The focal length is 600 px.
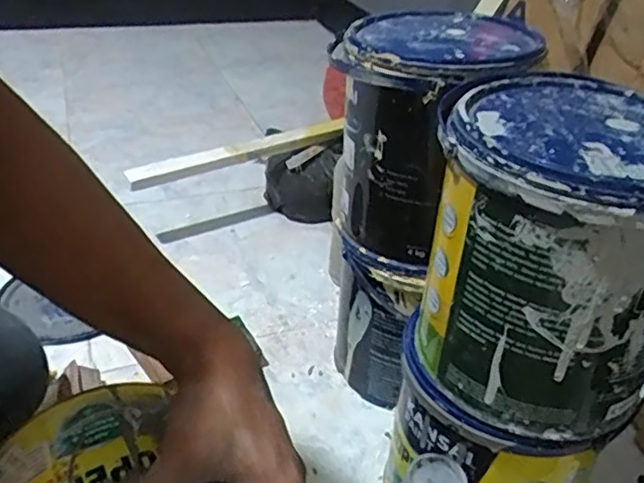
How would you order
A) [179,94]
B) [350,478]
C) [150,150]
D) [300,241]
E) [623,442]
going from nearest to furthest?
[350,478] → [623,442] → [300,241] → [150,150] → [179,94]

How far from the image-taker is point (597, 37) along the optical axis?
0.656m

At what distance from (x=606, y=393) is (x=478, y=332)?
0.094 meters

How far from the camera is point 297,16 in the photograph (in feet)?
6.729

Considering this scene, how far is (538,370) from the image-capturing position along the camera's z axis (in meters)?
0.384

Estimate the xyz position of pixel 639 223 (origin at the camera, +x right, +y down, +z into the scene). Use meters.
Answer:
(0.166, -0.010, 0.306)

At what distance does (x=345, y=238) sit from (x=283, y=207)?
1.418 feet

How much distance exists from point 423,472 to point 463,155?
0.227 metres

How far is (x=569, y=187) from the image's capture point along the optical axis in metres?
0.312

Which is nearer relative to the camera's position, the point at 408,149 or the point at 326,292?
the point at 408,149

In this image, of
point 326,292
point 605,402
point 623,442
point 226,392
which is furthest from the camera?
point 326,292

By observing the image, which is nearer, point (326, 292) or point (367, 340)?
point (367, 340)

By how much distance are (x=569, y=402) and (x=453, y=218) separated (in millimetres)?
145

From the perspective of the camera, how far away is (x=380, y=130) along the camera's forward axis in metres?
0.523

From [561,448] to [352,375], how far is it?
0.312 m

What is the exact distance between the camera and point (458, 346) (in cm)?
41.7

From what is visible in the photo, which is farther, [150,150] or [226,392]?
[150,150]

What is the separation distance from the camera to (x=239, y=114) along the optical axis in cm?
148.6

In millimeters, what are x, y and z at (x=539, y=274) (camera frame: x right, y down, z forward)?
(128, 19, 348)

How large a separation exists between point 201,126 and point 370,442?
0.951 m

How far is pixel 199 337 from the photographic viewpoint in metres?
0.373

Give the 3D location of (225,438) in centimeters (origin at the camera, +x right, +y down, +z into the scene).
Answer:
(-5.5, 11.2, 34.3)

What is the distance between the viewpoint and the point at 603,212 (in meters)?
0.309
